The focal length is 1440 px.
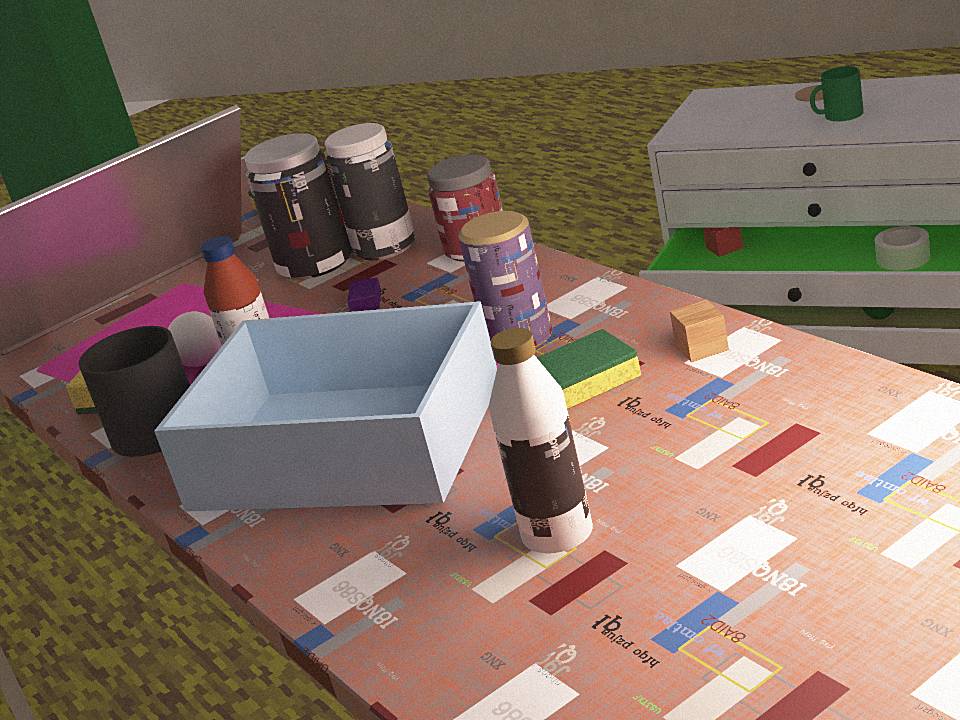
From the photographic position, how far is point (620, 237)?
382.3 centimetres

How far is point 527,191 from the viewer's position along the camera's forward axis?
4253 mm

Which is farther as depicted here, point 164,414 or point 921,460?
point 164,414

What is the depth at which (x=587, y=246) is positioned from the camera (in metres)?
3.819

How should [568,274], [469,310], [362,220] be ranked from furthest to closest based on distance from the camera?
[362,220], [568,274], [469,310]

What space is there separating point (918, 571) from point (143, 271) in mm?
1033

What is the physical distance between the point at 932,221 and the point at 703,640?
2128 millimetres

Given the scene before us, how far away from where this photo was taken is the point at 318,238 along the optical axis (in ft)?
5.231

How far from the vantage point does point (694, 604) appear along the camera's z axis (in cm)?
98.0

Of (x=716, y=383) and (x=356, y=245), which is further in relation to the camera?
(x=356, y=245)

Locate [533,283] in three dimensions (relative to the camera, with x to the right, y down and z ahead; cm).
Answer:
(4.9, -7.0, 132.6)

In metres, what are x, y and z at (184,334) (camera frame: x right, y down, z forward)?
(-0.296, -0.026, 1.444)

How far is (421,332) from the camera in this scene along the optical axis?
130.2cm

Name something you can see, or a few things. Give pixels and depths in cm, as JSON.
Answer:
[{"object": "mug", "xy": [134, 387], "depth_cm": 130.5}, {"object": "jar", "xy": [297, 206], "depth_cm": 157.2}]

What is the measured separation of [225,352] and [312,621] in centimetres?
33.6

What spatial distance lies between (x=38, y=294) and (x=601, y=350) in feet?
2.236

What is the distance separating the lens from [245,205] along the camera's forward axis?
73.90 inches

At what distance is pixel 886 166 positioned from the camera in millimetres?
2849
